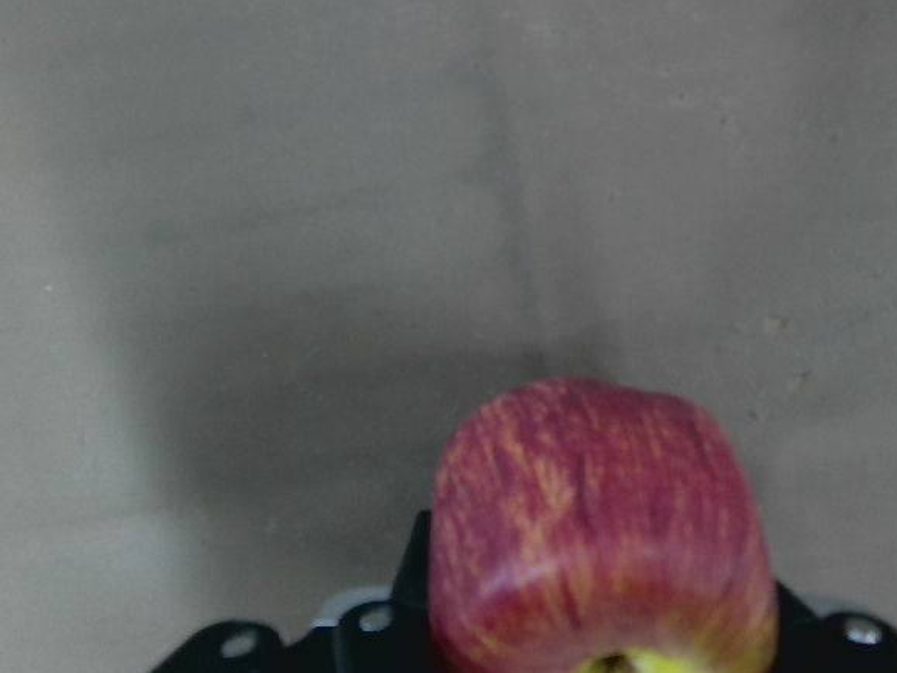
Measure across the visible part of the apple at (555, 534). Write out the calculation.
Actual size ≈ 5.0 cm
Opposite edges: (431, 534), (762, 534)
Size in pixels = 762 - 431 = 331 px
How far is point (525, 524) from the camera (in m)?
0.10
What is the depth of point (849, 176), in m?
0.13
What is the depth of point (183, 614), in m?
0.17
